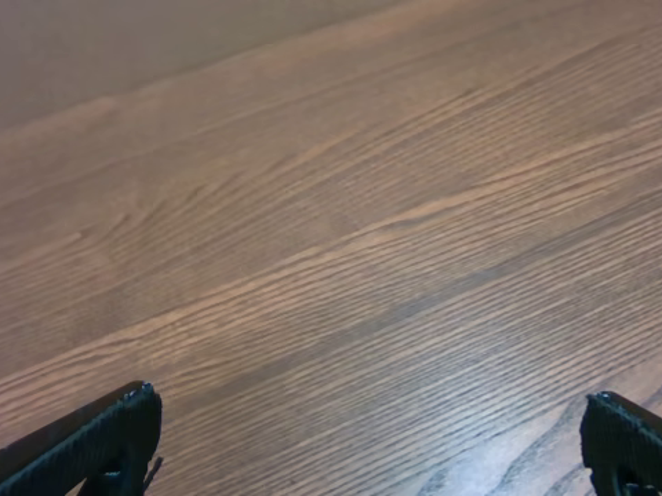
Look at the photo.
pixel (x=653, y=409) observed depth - 8 in.
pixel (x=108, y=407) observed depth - 3 in.
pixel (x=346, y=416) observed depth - 9 in.
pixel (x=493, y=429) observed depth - 8 in.
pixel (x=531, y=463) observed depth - 8 in.
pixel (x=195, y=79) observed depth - 21 in.
